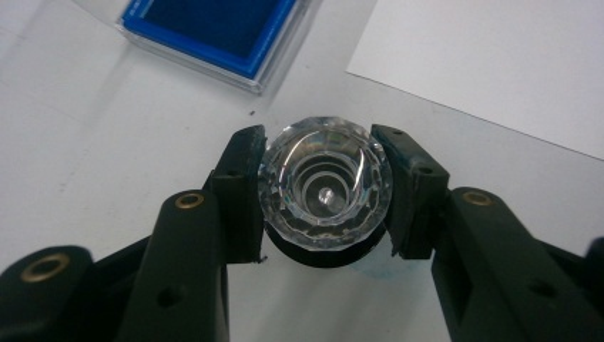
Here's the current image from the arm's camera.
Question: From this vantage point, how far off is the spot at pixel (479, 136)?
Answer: approximately 14.4cm

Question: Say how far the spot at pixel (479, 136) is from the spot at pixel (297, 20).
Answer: approximately 10.8cm

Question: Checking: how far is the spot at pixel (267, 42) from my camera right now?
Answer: approximately 15.1cm

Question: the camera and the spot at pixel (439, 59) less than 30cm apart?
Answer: yep

